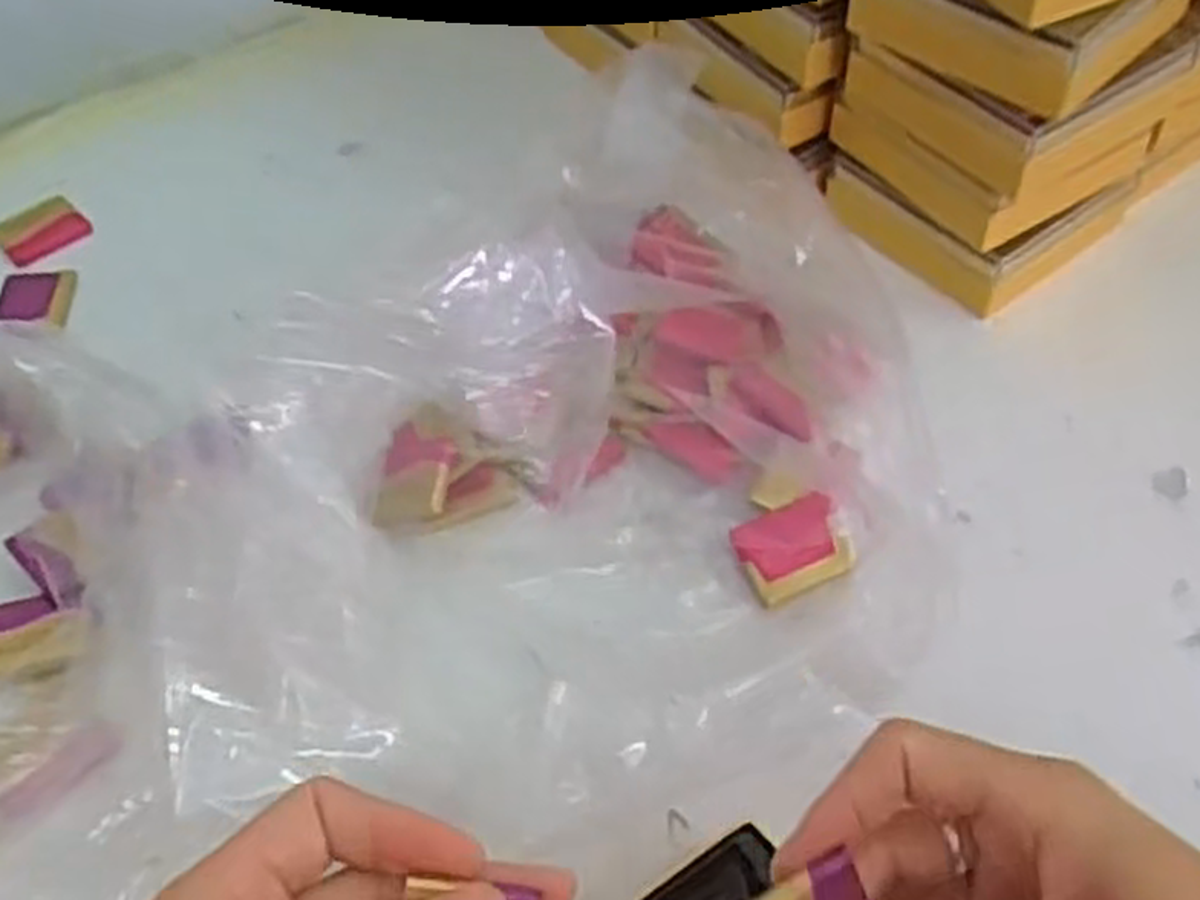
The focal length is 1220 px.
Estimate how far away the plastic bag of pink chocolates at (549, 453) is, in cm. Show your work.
Edges: (595, 81), (590, 846)
Physical span ≈ 28.1 cm
Apparent span = √((595 - 590)² + (846 - 81)²) = 765 px
Depth = focal length × physical span / apparent span = 1220 × 28.1 / 765 = 44.8 cm
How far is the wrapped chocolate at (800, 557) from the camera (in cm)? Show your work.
Edges: (749, 582), (846, 536)
Physical span ≈ 3.9 cm
Apparent span = √((846 - 749)² + (582 - 536)²) = 107 px
Depth = focal length × physical span / apparent span = 1220 × 3.9 / 107 = 44.5 cm
